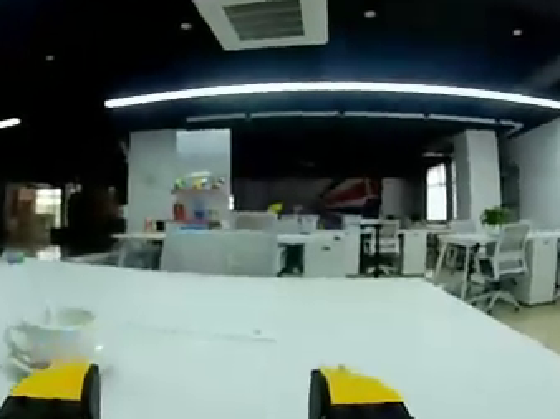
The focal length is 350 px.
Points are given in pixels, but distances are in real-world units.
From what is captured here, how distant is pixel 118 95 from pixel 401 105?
158.76 inches

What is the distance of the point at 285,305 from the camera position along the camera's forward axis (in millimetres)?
781

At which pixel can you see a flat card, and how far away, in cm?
(227, 333), 56.9 cm

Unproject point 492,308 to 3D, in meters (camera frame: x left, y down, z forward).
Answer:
(-2.292, 1.004, 3.087)

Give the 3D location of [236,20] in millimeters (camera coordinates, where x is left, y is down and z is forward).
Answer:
(277, -1455, 2414)

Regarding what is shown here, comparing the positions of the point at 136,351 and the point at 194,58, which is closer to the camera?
the point at 136,351

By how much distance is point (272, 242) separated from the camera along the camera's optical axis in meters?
1.29

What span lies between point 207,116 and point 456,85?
3696 mm

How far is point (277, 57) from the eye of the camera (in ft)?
11.23

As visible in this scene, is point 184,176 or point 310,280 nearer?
point 310,280

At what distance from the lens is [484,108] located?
466.8 cm

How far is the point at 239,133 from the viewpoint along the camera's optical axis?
5.49 m

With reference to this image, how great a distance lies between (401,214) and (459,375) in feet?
18.44

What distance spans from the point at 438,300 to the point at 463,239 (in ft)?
10.27

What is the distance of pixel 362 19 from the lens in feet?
8.90

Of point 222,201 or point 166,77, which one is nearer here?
point 166,77

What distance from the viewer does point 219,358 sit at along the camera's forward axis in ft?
1.50

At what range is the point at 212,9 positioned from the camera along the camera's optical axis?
2.22 metres
